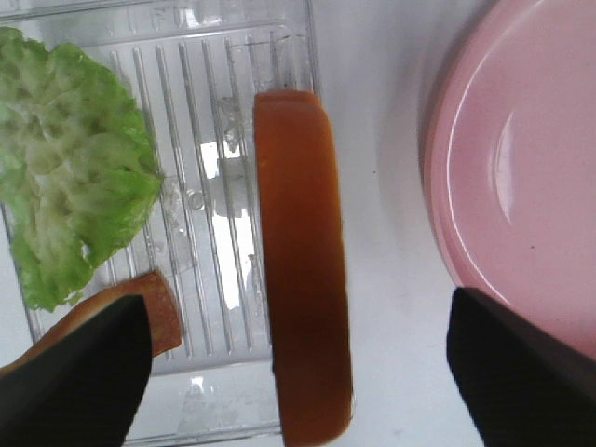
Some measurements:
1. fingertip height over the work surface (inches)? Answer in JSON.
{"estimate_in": 4.9}
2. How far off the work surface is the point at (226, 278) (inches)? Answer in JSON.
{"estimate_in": 0.0}
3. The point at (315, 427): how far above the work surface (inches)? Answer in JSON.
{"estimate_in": 5.3}
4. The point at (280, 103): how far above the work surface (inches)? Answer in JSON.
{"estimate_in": 4.7}
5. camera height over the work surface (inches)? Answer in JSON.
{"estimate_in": 9.3}
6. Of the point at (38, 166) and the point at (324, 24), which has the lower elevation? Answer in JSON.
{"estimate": "point at (324, 24)"}
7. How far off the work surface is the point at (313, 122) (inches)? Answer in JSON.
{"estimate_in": 4.9}
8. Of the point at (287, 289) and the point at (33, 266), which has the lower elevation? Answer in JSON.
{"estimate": "point at (33, 266)"}
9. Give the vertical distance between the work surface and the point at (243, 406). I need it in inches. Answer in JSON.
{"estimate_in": 1.3}
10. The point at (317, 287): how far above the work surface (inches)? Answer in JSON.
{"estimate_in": 5.5}
